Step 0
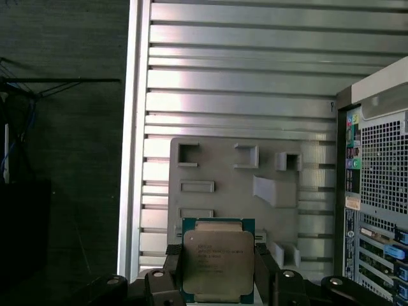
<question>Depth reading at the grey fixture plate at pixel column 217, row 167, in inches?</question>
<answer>16.7 inches</answer>
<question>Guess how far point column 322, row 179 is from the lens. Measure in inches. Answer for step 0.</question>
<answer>17.0 inches</answer>
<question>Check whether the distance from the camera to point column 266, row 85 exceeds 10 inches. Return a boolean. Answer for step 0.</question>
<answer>True</answer>
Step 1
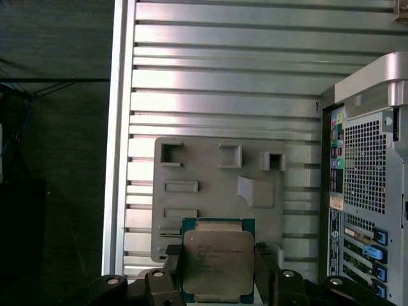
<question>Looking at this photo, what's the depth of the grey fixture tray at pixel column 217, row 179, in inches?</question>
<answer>16.6 inches</answer>
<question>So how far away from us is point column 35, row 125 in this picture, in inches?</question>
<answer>50.6 inches</answer>
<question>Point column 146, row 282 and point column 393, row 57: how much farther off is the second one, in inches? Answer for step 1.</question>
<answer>6.4 inches</answer>
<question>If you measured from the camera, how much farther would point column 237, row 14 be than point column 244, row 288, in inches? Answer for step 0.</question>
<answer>11.4 inches</answer>
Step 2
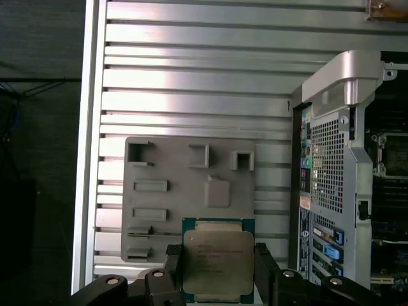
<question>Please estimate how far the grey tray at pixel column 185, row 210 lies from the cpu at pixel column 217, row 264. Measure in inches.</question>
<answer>10.7 inches</answer>
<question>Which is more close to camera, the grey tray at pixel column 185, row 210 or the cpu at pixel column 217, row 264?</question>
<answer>The cpu</answer>
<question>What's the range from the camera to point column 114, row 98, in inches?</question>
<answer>17.1 inches</answer>
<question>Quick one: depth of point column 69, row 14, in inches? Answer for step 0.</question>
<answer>52.3 inches</answer>
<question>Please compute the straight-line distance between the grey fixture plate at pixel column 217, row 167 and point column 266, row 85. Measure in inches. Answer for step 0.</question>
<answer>6.5 inches</answer>
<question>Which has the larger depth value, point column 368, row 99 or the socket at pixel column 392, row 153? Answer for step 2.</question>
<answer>The socket at pixel column 392, row 153</answer>
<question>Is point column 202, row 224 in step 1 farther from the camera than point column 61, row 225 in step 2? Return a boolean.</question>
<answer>False</answer>
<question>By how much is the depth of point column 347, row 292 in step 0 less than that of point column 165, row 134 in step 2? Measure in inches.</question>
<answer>13.1 inches</answer>
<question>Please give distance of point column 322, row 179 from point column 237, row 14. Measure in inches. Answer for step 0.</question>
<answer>12.6 inches</answer>
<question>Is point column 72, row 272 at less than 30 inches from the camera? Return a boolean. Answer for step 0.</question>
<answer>False</answer>
